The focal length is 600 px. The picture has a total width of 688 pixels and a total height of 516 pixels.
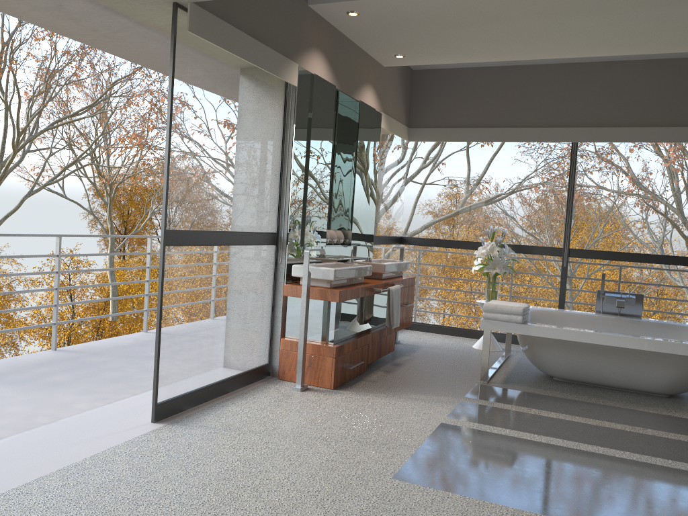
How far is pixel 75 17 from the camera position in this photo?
360 cm

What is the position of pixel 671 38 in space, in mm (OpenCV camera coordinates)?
(2548, -1660, 4634)

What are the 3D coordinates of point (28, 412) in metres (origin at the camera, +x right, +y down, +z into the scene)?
(-1.78, 0.91, 3.36)

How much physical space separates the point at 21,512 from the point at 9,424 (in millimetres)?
1052

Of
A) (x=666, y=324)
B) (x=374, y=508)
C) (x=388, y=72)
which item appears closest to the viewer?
(x=374, y=508)

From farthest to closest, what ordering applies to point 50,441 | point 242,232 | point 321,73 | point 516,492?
point 321,73 > point 242,232 > point 50,441 > point 516,492

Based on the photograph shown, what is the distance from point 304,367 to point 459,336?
298cm

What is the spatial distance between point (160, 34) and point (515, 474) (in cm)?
333

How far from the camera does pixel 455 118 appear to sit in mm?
6656

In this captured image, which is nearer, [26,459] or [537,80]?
[26,459]

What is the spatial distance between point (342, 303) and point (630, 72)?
3926 mm

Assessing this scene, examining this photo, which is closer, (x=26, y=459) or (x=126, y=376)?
(x=26, y=459)

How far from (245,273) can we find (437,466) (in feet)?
13.4

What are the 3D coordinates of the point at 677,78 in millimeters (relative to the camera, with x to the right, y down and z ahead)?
(3242, -1689, 5791)

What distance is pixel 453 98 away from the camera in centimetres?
667

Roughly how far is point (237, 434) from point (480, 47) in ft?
12.5

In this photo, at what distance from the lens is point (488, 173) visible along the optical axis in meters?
8.55

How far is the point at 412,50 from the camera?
5.39m

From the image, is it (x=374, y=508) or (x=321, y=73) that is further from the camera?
(x=321, y=73)

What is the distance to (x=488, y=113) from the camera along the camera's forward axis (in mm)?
6513

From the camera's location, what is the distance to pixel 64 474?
2612mm

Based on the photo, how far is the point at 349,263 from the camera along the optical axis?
16.1 feet

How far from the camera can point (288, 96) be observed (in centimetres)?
439
